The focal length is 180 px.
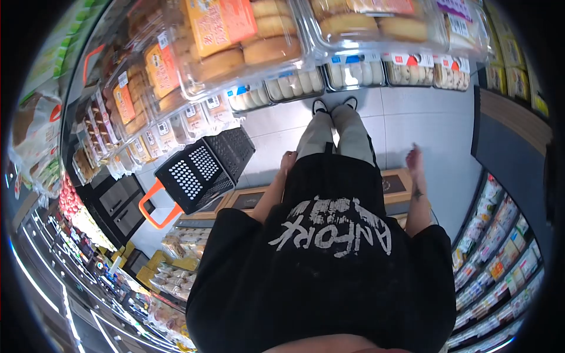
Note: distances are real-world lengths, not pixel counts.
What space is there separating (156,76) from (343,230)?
414 millimetres

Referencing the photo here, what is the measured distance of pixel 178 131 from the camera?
0.612 meters

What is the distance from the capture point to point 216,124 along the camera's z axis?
61.8 cm

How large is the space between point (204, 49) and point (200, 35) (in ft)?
0.065

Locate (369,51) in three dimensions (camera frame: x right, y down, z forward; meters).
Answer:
(0.200, -0.306, 0.294)

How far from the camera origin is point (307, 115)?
118.5cm

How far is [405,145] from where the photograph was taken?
104.3 cm

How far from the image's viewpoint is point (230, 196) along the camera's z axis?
57.39 inches

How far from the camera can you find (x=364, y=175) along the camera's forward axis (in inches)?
18.72

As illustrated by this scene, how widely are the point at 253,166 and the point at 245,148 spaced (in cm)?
22.0

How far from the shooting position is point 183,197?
1.085 metres

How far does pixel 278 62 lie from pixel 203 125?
22.03 inches

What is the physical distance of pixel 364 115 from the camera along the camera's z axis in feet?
3.418

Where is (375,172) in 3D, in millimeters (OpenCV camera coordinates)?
(285, -38, 502)

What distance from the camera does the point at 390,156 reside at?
1.158m

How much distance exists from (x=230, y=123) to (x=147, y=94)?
1.269 ft

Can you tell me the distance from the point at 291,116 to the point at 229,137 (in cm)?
45.1

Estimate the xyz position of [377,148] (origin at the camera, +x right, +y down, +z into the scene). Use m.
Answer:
(0.690, -0.262, 1.155)
